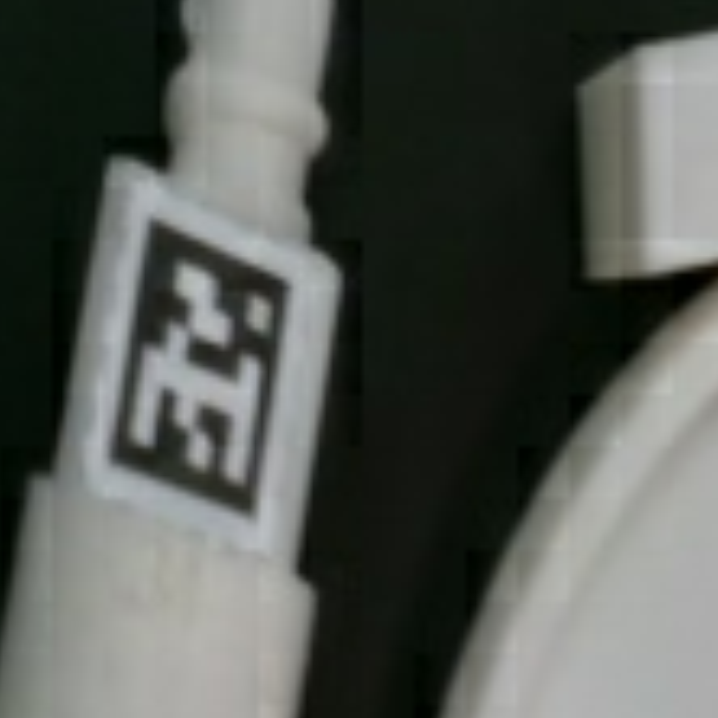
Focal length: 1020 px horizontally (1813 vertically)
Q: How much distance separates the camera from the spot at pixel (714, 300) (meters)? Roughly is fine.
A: ~0.18 meters
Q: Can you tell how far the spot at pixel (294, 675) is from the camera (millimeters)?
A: ~151 millimeters
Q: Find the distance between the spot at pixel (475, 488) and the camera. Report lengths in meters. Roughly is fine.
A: ~0.19 meters
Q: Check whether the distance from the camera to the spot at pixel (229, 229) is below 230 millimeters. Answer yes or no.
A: yes
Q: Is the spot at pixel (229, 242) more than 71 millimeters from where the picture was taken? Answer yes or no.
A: yes
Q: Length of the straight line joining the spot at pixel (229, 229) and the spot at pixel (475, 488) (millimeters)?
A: ~60 millimeters
